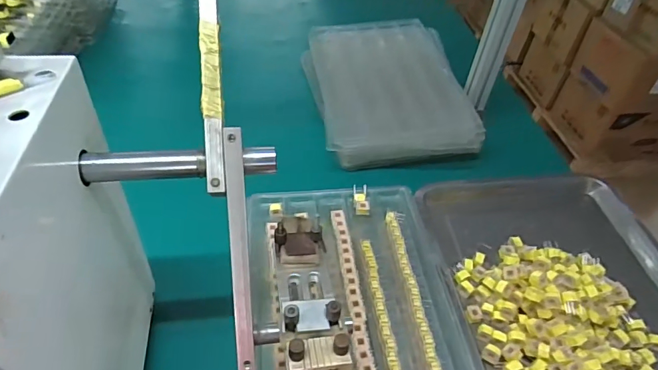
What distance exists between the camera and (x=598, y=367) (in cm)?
40.6

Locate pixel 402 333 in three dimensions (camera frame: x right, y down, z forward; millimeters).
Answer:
(74, 149, 437)

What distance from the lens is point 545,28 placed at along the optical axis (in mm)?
1718

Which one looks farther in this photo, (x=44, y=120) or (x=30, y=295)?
(x=44, y=120)

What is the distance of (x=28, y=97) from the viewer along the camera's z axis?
0.821 ft

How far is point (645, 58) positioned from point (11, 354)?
1554 millimetres

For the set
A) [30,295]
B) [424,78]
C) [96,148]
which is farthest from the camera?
[424,78]

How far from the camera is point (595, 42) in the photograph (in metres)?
1.460

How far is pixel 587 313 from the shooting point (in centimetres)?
45.5

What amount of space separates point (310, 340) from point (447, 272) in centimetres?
26.2

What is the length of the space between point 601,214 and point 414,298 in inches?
13.00

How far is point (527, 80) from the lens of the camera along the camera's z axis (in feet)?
6.080

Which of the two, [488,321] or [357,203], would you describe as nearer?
[488,321]

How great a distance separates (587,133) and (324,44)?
47.19 inches

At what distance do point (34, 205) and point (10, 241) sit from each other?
2.9 centimetres

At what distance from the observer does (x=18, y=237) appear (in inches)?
8.21

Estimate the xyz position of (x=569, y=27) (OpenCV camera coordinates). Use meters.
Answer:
(0.857, -0.559, 1.584)

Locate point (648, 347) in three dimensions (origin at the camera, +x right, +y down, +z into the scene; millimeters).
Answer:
(341, 174, 468)

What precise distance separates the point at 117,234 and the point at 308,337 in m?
0.179

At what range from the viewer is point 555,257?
50.8 cm

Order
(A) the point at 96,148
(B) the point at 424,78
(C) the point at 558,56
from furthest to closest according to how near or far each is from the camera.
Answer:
(C) the point at 558,56 > (B) the point at 424,78 > (A) the point at 96,148

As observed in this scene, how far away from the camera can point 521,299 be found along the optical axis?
47.2 centimetres

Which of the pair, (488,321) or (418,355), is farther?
(488,321)
